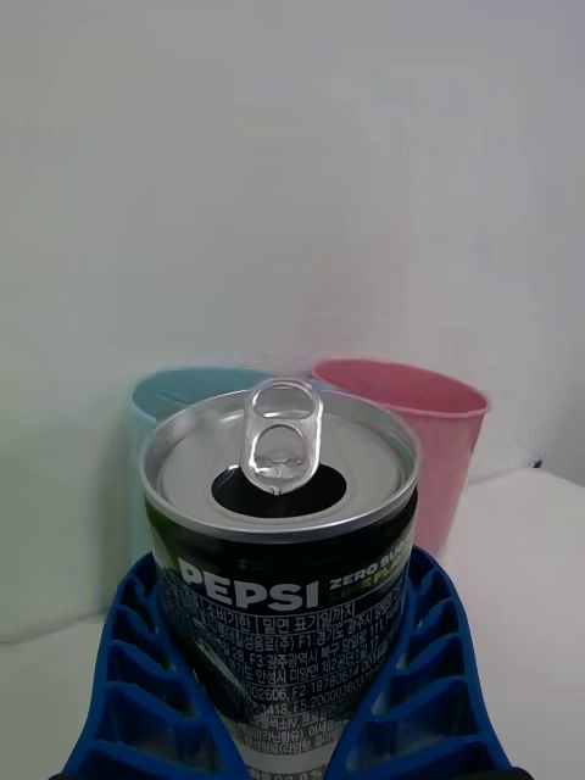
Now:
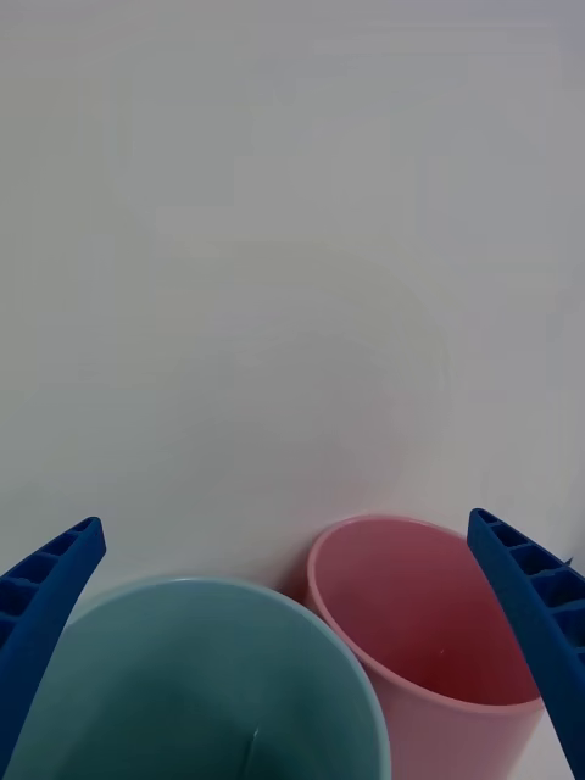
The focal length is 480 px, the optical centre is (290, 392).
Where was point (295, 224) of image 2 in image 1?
[287, 126]
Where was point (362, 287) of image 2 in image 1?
[333, 174]
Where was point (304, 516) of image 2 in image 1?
[304, 346]
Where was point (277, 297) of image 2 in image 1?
[278, 174]
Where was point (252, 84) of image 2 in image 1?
[258, 36]
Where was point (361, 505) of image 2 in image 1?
[345, 348]
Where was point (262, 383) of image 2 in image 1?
[271, 233]
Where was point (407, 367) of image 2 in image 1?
[370, 240]
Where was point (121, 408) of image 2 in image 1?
[188, 235]
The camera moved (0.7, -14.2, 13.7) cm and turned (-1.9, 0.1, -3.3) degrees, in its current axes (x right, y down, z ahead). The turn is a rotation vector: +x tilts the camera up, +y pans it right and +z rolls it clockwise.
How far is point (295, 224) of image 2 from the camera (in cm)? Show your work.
In image 1: (287, 126)
Lens distortion: small
Corrected for the turn = (287, 126) rotated by (1.9, -0.1, 3.3) degrees = (302, 105)
Disparity in y = 105 - 224 = -119 px
Pixels from centre = 105 - 392 = -287 px
Depth = (focal length * move down - pixels from centre * move ahead) / disparity = (480 * (-14.2) - (-287) * 13.7) / (-119) = (-6816 - (-3931.9)) / (-119) = -2884.1 / (-119) = 24.2 cm
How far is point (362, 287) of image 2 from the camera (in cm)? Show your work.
In image 1: (333, 174)
Lens distortion: small
Corrected for the turn = (333, 174) rotated by (1.9, -0.1, 3.3) degrees = (346, 157)
Disparity in y = 157 - 287 = -130 px
Pixels from centre = 157 - 392 = -235 px
Depth = (focal length * move down - pixels from centre * move ahead) / disparity = (480 * (-14.2) - (-235) * 13.7) / (-130) = (-6816 - (-3219.5)) / (-130) = -3596.5 / (-130) = 27.7 cm
